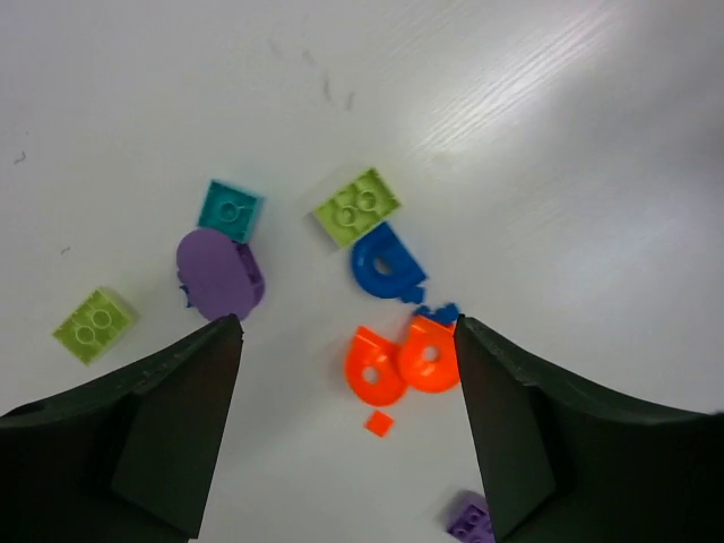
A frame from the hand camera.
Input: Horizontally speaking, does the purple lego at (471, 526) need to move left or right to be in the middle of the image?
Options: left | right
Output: left
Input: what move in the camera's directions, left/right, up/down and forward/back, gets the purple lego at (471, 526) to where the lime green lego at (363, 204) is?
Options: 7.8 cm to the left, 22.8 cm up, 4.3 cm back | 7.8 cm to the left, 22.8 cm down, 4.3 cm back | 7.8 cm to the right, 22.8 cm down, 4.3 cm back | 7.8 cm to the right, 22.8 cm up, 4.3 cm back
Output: 7.8 cm to the left, 22.8 cm up, 4.3 cm back
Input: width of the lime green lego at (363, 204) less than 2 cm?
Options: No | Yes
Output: No
